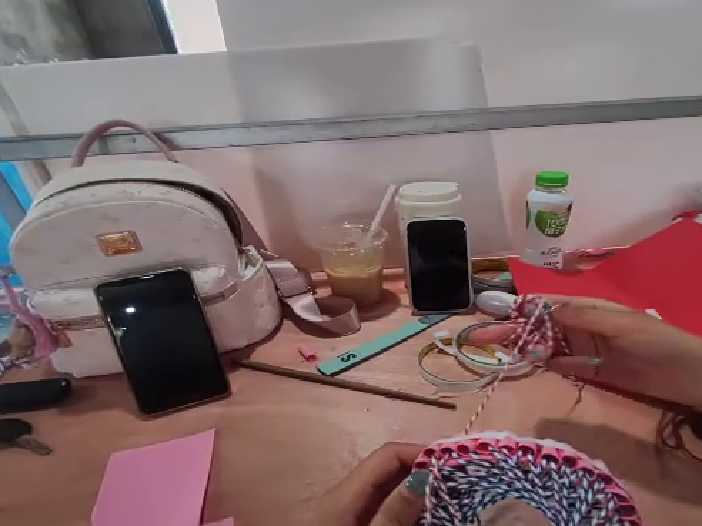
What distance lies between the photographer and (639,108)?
1.772ft

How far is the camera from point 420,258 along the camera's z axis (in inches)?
43.84

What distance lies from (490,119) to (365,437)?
0.47 metres

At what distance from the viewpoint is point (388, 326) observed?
540mm

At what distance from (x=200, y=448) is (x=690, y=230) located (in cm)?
68.1

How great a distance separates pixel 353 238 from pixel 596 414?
34.4cm

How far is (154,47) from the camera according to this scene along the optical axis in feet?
11.24

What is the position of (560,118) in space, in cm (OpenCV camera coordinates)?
(26.1, -24.0, 52.2)

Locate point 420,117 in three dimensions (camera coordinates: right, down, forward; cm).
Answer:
(8.7, -23.9, 53.6)

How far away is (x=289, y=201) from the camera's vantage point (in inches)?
25.59

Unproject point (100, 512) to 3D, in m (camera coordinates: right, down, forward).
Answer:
(-0.172, 0.230, 0.352)

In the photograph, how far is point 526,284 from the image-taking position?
56.4 centimetres

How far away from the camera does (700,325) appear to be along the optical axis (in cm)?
47.3

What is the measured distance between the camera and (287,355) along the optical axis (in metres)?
0.51

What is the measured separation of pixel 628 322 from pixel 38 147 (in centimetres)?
64.3

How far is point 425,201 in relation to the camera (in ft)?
1.77

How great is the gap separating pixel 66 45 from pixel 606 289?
3.58 m
